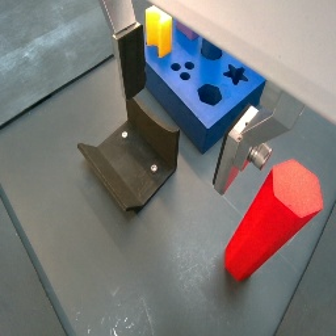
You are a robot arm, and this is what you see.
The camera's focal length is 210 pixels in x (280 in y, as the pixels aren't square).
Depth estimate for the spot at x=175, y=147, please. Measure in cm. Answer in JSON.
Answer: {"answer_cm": 30.4}
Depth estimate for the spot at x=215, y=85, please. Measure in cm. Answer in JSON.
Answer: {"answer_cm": 36.2}
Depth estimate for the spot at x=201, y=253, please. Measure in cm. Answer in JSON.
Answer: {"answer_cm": 28.5}
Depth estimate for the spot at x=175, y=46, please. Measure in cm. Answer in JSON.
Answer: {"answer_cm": 41.5}
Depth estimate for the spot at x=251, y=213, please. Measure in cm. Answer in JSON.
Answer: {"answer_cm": 20.0}
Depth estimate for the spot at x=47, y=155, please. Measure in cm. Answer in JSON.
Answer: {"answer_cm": 35.4}
